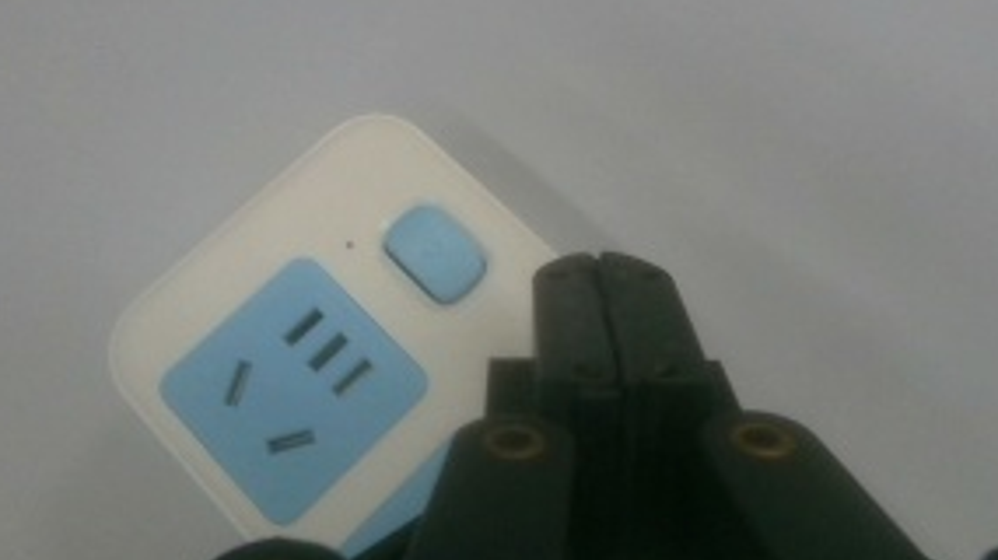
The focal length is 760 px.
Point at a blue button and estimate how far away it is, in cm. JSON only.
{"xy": [432, 250], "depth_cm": 13.6}
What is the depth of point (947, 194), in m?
0.175
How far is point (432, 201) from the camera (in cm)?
14.0
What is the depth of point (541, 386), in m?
0.082
